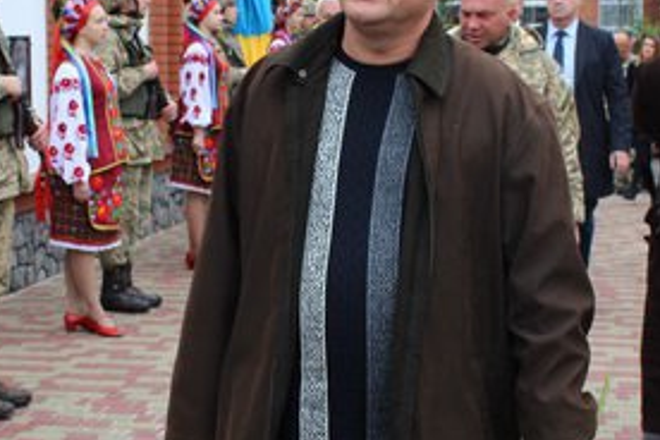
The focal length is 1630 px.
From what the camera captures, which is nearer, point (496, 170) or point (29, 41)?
point (496, 170)

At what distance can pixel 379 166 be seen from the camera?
10.8 ft

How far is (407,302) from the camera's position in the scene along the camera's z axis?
3.23 m

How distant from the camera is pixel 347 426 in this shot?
3.30m

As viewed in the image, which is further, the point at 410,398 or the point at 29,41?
the point at 29,41

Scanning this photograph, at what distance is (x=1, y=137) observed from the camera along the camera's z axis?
7963 millimetres

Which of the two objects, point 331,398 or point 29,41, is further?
point 29,41

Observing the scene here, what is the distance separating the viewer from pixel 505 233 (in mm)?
3281

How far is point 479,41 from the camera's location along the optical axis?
7.20 m

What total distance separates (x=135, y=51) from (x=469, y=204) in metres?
8.25

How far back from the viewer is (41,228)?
40.7 ft

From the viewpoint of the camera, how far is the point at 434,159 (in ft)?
10.6

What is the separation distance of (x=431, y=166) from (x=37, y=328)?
24.7 feet

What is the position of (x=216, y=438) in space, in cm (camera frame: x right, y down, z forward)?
(-24, 47, 347)

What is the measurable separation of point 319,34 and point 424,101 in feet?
0.99

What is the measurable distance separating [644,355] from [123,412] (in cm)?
344

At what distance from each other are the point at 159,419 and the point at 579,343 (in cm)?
496

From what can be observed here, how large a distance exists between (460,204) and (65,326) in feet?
24.3

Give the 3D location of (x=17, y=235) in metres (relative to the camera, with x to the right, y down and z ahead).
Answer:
(-2.30, 0.11, 11.96)

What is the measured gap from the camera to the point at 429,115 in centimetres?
327

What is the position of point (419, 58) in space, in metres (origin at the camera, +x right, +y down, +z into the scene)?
(0.18, -0.33, 3.33)

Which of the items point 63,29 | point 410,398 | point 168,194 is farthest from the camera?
point 168,194

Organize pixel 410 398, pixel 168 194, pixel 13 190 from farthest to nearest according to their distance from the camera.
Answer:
pixel 168 194 > pixel 13 190 > pixel 410 398
